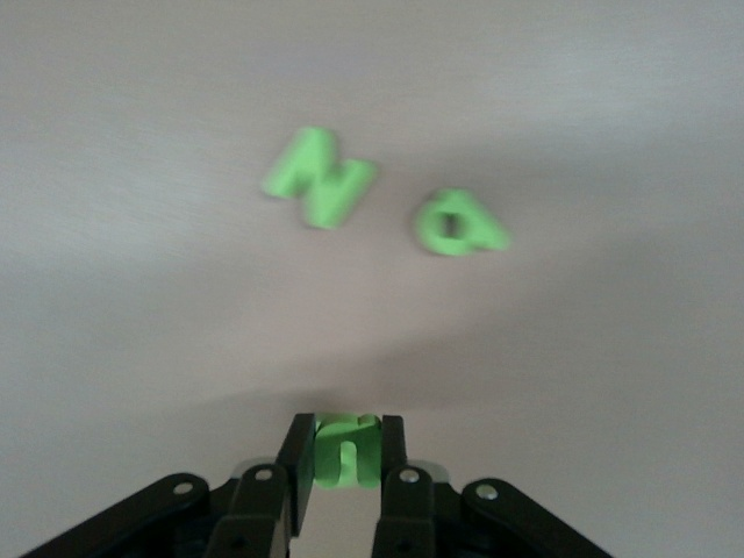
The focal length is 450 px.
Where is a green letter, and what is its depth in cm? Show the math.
Pixel: (306, 171)
Endpoints: (285, 152), (355, 204)
Apparent size = sqrt((355 - 285)^2 + (204 - 152)^2) = 87 px
Actual size ≈ 3.4 cm
Distance from the camera = focal length * actual size / apparent size = 450 * 3.4 / 87 = 17.6 cm
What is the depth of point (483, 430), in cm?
20.5
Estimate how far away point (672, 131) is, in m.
0.182
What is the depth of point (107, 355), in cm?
18.9
